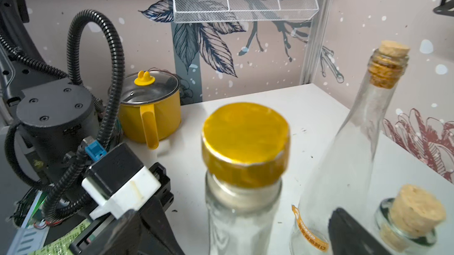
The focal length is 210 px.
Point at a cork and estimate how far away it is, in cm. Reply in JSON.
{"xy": [418, 212], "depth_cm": 11.6}
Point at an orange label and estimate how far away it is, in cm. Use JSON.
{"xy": [318, 243], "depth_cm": 27.9}
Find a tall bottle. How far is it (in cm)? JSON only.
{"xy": [337, 185], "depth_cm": 24.2}
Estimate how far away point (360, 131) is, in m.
0.217
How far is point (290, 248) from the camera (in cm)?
35.2
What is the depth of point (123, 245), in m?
0.082
